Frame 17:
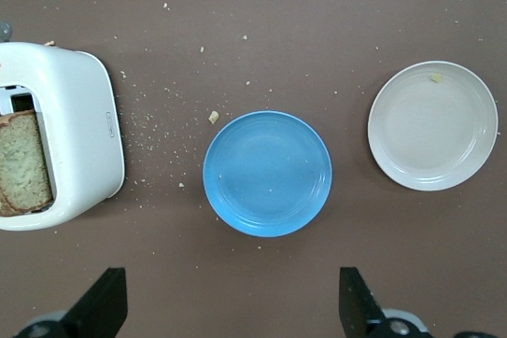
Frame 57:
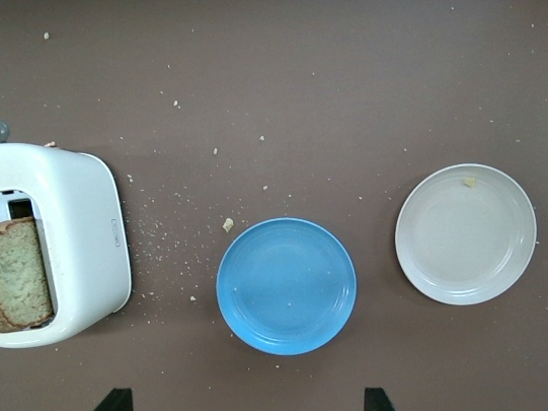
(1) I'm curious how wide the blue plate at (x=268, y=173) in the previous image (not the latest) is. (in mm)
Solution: 196
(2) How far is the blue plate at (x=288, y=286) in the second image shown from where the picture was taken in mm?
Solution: 571
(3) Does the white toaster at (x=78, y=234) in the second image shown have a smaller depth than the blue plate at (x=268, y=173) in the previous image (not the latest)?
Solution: Yep
